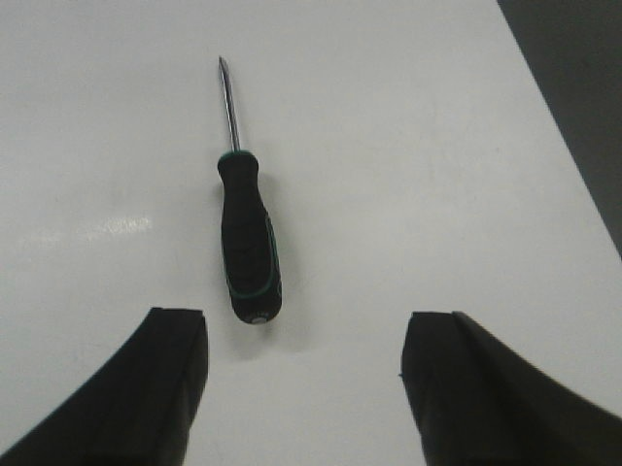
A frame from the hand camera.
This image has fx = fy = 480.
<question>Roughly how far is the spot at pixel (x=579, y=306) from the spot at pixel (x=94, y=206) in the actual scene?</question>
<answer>0.286m</answer>
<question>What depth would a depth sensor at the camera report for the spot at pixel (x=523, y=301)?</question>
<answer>0.259m</answer>
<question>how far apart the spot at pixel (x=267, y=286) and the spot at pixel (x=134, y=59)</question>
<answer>0.225m</answer>
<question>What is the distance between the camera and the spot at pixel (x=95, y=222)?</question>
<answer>0.301m</answer>
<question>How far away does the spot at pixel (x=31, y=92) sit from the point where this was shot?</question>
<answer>0.356m</answer>
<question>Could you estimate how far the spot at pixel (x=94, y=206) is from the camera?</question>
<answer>0.306m</answer>
